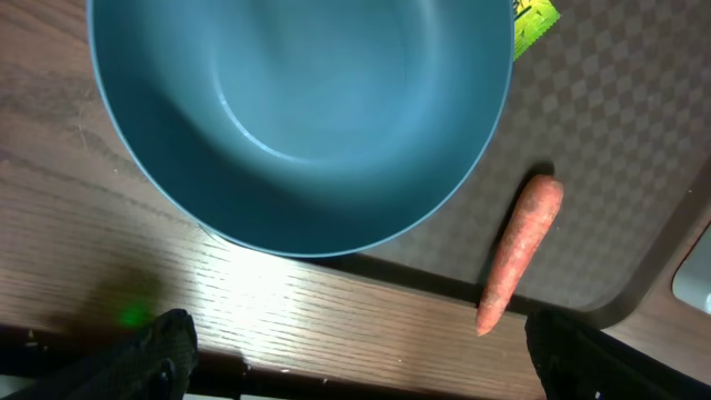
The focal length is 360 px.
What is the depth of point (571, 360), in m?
0.078
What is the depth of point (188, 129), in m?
0.192
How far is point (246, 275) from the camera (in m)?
0.263
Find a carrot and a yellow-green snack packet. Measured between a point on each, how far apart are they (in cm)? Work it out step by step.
Carrot: at (539, 201), depth ≈ 26.0 cm
Yellow-green snack packet: at (537, 16), depth ≈ 22.7 cm
Gap across the image ≈ 11.9 cm
Depth gap = 26.0 - 22.7 = 3.3 cm
Distance = √(gap across the image² + depth gap²) = √(11.9² + 3.3²) = 12.3 cm
